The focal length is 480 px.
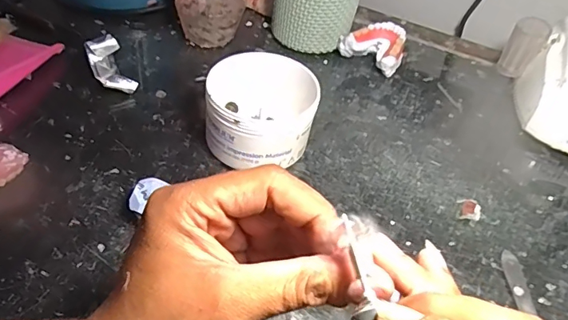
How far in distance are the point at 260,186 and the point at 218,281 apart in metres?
0.042

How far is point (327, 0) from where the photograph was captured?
1.644ft

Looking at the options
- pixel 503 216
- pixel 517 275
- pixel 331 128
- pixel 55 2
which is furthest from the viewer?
pixel 55 2

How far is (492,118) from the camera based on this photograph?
50.5 centimetres

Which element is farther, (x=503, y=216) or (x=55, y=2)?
(x=55, y=2)

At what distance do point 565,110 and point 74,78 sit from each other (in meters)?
0.455

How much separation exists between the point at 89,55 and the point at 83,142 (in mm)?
108

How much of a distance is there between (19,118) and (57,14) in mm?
174

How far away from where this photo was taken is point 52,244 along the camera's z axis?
0.325 m

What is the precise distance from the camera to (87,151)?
0.396m

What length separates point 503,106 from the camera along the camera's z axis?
1.710ft

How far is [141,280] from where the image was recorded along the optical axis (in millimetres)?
191

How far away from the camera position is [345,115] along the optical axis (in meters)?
0.480

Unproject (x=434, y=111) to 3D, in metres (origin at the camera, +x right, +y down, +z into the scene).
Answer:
(0.146, -0.046, 0.503)

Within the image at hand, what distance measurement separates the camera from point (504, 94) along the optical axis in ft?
1.759

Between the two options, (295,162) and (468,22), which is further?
(468,22)

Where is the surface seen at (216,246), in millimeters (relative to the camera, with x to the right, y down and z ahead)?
(-29, 37, 198)

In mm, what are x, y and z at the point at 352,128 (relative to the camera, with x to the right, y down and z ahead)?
(62, -28, 468)

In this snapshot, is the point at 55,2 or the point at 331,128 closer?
the point at 331,128

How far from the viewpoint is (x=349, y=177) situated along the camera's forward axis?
16.61 inches

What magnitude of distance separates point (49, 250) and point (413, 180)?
303 millimetres

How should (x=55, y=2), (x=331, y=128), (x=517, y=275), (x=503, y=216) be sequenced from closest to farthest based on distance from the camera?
1. (x=517, y=275)
2. (x=503, y=216)
3. (x=331, y=128)
4. (x=55, y=2)

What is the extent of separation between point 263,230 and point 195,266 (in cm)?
4.1
